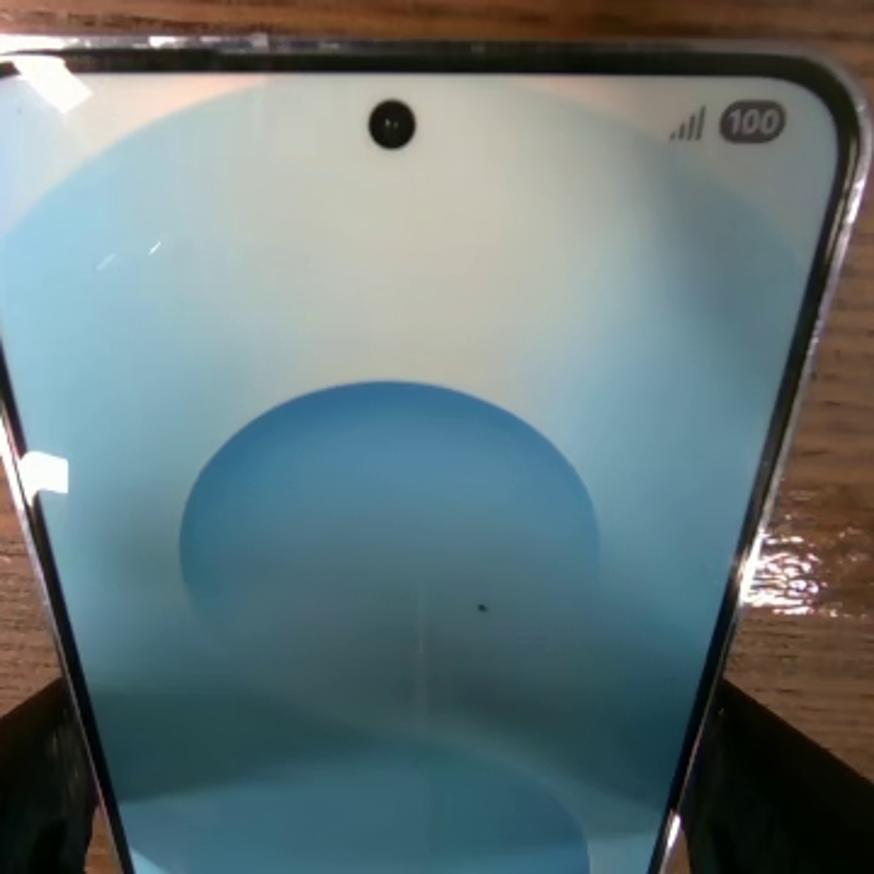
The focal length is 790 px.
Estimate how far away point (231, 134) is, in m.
0.059
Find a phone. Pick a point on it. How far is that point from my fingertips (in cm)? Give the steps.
Where the fingertips would meet: pixel (386, 717), depth ≈ 9.5 cm
Phone: pixel (396, 287), depth ≈ 6.4 cm
Ahead = object depth - fingertip depth = 6.4 - 9.5 = -3.1 cm
Right of the fingertips ≈ 0.1 cm
Down from the fingertips ≈ -4.6 cm
Total distance = √(ahead² + right² + down²) = √((-3.1)² + 0.1² + (-4.6)²) = 5.5 cm
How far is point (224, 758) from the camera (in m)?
0.087
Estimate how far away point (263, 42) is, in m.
0.061
